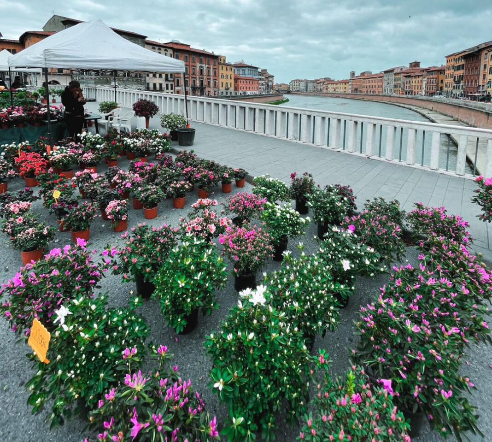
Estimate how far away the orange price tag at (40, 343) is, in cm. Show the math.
Endpoints: (35, 318), (47, 364)
Actual size ≈ 23.7 cm
Apparent size = √((47 - 35)² + (364 - 318)²) = 48 px
Focal length ≈ 320 px
Distance = focal length × actual size / apparent size = 320 × 23.7 / 48 = 158.0 cm
